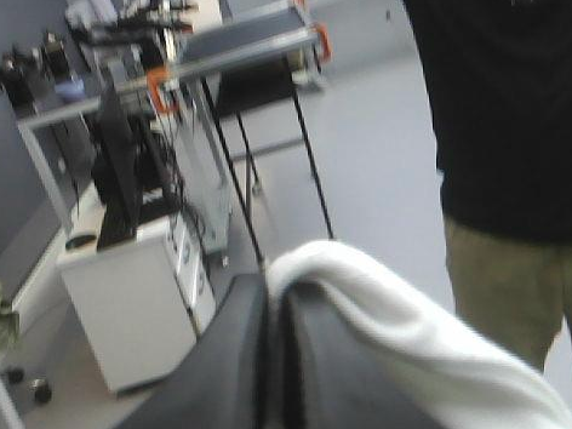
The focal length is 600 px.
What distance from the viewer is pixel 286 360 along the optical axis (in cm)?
10.4

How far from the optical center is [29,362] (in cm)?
293.9

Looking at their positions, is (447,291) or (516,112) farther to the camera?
(447,291)

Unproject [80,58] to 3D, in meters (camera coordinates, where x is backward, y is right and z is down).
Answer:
(-3.210, -1.125, -0.853)

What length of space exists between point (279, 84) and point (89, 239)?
3.586ft

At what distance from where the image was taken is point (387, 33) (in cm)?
547.0

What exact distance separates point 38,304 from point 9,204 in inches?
29.23

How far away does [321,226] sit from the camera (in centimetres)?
331.1

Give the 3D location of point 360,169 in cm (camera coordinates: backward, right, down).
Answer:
(-379.5, 47.3, -28.9)

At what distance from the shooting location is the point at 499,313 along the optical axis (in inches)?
41.38

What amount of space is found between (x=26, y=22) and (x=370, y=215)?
9.939 feet

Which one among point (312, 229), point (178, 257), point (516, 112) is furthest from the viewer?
point (312, 229)

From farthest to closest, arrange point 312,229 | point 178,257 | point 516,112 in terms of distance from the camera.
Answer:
point 312,229
point 178,257
point 516,112

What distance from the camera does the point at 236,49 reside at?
251.2cm

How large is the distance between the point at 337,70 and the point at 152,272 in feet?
12.477

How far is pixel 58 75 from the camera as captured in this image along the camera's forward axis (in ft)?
9.513

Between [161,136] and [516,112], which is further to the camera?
[161,136]

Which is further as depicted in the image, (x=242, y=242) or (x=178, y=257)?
(x=242, y=242)

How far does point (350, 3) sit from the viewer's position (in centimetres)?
531.8

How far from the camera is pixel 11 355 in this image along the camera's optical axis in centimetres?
302.8

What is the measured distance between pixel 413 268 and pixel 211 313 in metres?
0.933

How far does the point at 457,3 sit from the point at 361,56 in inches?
194.12

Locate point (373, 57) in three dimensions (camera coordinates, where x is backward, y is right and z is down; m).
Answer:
(-5.584, 0.833, -1.488)
